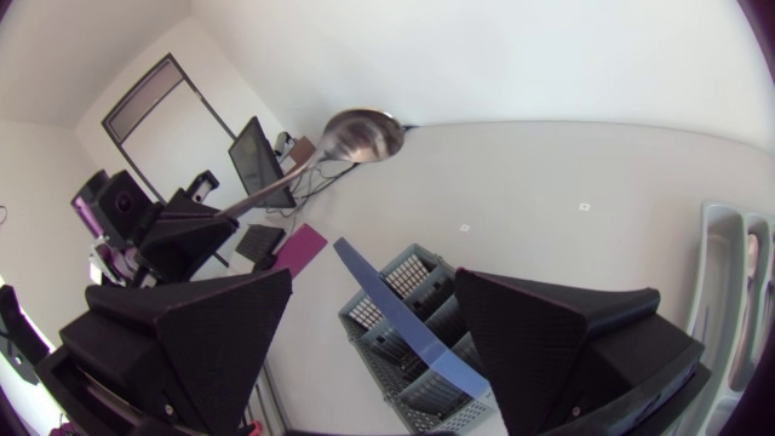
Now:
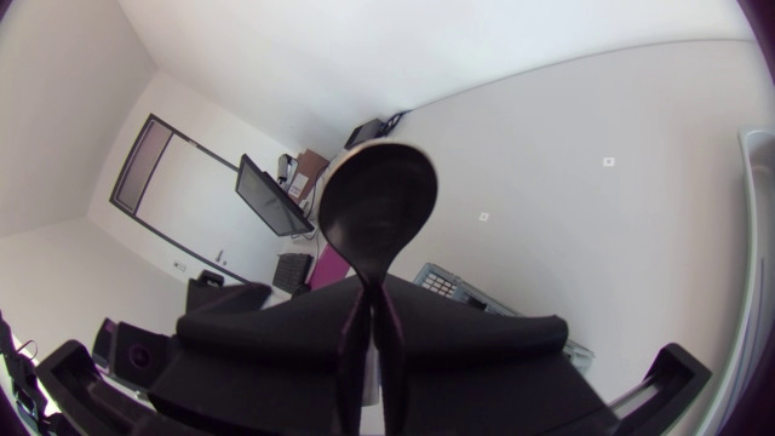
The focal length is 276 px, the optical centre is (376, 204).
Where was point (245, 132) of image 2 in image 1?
[250, 101]
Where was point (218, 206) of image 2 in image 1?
[202, 163]
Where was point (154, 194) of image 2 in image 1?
[145, 131]
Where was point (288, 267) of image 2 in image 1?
[257, 236]
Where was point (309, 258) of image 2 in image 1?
[282, 233]
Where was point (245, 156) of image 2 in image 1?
[254, 118]
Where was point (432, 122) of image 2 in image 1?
[435, 141]
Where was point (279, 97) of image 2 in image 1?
[297, 77]
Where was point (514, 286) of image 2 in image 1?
hidden
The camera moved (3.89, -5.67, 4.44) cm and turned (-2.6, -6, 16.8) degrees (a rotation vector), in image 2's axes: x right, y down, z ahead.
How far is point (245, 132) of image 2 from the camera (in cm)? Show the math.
In image 1: (250, 101)
Lens distortion: too large to triangulate
Depth by eye: about 252.6 cm
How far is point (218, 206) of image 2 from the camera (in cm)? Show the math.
In image 1: (202, 163)
Lens distortion: too large to triangulate
Depth by eye: about 247.5 cm
